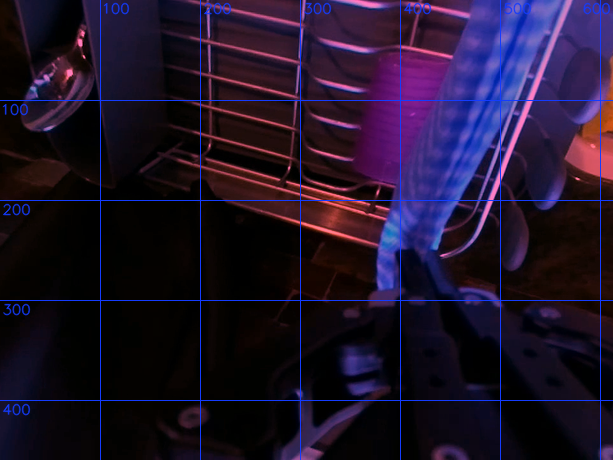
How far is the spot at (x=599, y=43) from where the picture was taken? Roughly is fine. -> 33 cm
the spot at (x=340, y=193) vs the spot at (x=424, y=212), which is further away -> The spot at (x=340, y=193)
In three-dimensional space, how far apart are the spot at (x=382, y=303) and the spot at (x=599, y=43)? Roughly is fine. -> 32 cm
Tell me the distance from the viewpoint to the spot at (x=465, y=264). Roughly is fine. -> 51 cm
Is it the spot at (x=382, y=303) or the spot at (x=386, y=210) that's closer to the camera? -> The spot at (x=382, y=303)
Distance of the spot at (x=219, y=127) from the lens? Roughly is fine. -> 47 cm
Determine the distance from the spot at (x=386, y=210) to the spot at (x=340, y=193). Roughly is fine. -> 5 cm
